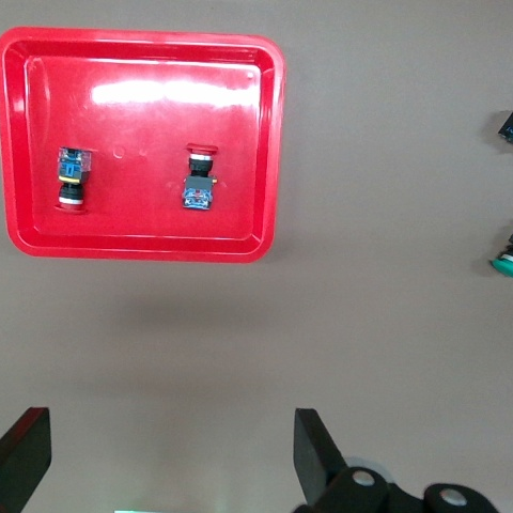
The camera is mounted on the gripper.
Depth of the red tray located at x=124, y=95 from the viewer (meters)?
0.500 m.
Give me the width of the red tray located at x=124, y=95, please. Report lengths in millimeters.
329 mm.
